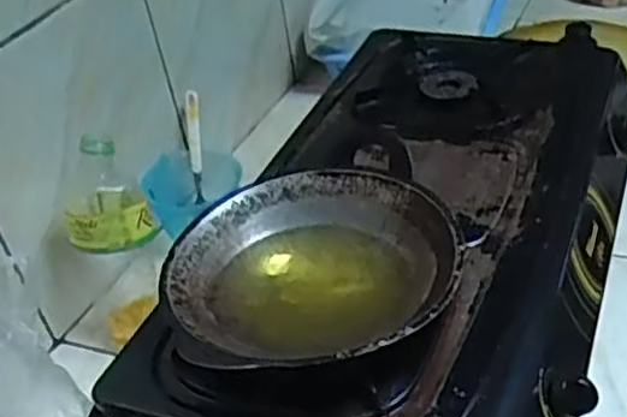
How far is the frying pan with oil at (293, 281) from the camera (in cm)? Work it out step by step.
Endpoints: (161, 300), (461, 239)
True size ≈ 25.1 cm
Apparent size = √((461 − 161)² + (300 − 239)²) = 306 px
Focal length ≈ 770 px
Distance from the camera = focal length × true size ÷ apparent size = 770 × 25.1 ÷ 306 = 63.2 cm
